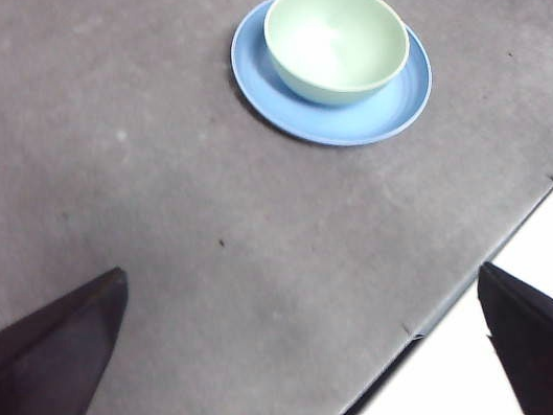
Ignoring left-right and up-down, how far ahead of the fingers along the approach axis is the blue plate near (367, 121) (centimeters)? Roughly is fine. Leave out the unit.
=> 34
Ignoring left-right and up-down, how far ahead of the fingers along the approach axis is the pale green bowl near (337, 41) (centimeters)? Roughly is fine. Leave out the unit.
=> 42
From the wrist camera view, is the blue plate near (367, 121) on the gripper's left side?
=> Nope
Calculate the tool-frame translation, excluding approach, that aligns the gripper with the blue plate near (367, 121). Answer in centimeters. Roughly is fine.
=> 6 right, then 5 down
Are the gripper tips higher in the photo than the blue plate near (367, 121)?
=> Nope
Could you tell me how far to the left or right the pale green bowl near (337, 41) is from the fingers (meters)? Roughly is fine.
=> 0.03 right
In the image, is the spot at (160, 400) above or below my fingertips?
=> Below
